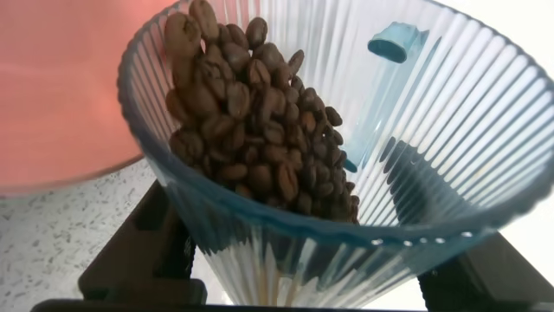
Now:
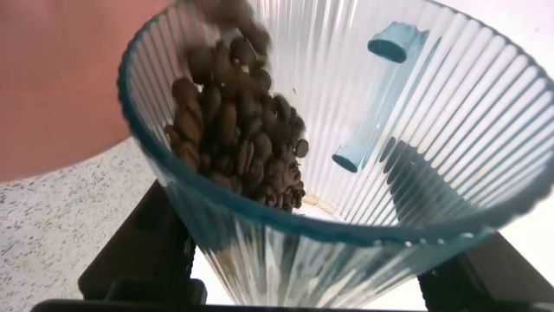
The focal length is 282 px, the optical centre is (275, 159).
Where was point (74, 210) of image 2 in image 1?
hidden
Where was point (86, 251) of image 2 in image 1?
hidden
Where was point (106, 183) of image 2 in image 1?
hidden
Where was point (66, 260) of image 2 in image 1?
hidden
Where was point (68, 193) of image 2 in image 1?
hidden
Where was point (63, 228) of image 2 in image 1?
hidden
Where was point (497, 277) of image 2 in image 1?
on the gripper
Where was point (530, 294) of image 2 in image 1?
on the gripper
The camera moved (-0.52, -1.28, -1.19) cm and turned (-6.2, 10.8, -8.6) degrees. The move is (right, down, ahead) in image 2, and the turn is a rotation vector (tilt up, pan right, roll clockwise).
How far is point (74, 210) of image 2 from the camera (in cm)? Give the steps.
In image 1: hidden, so can't triangulate
Depth ~ 21.1 cm
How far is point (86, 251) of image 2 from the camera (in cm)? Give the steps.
In image 1: hidden, so can't triangulate
Depth ~ 25.8 cm
